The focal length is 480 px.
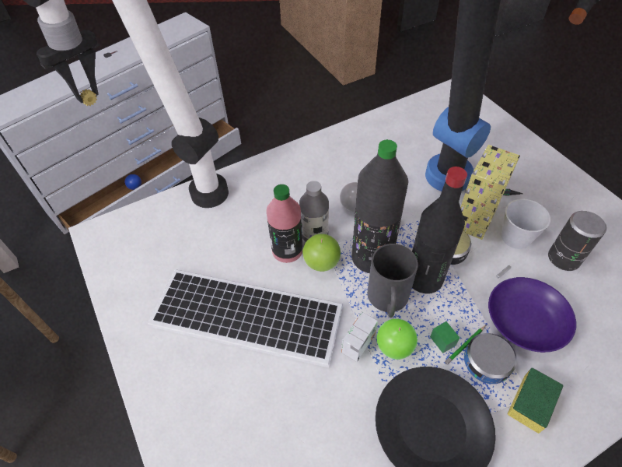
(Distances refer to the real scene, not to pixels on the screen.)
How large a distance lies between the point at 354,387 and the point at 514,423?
0.274 meters

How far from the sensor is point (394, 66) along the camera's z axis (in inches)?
102.63

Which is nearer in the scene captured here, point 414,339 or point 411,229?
point 414,339

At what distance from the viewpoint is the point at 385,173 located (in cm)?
79.0

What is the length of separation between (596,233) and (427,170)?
386mm

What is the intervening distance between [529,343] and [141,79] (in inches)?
61.72

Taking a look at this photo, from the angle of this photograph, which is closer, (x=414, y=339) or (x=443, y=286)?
(x=414, y=339)

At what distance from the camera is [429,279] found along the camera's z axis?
3.010 feet

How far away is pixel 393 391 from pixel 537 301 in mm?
354

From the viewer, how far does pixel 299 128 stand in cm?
230.7

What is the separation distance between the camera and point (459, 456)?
769 millimetres

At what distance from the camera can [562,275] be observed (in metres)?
0.983

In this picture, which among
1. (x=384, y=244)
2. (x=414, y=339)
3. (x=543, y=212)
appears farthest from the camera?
(x=543, y=212)

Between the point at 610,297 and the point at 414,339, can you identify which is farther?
the point at 610,297

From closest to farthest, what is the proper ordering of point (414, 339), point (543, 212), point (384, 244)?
1. point (414, 339)
2. point (384, 244)
3. point (543, 212)

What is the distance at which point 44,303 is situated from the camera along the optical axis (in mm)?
1737

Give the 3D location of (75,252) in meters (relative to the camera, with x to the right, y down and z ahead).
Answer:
(-0.926, 0.075, 1.875)

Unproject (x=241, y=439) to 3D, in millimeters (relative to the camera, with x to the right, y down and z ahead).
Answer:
(-116, 344, 798)

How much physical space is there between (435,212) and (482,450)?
388 millimetres

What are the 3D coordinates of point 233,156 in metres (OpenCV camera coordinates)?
(-0.355, -0.351, 2.192)

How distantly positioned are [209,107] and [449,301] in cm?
151.2

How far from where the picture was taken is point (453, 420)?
31.67 inches

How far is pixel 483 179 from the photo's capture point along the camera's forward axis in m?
0.925
